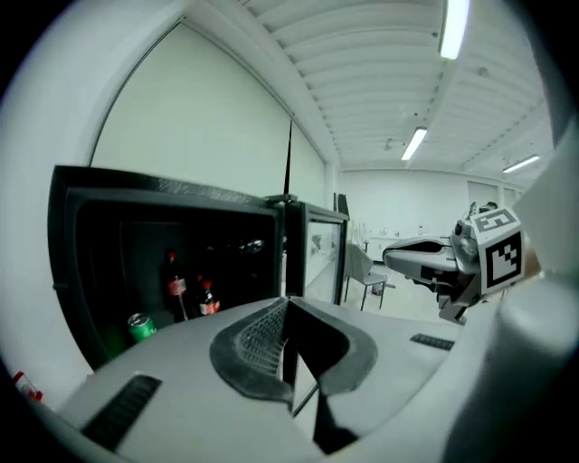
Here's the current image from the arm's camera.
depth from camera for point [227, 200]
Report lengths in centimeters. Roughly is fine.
About 20 cm from the camera.
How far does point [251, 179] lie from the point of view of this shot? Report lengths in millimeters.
The camera is 1174 mm from point [251, 179].
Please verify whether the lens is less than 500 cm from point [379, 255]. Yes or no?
yes
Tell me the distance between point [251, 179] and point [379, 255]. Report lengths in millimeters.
Just about 3540 mm.
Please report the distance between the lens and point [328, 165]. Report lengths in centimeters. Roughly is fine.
Approximately 313 cm.
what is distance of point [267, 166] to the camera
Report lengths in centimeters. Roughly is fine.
Roughly 135 cm from the viewpoint.
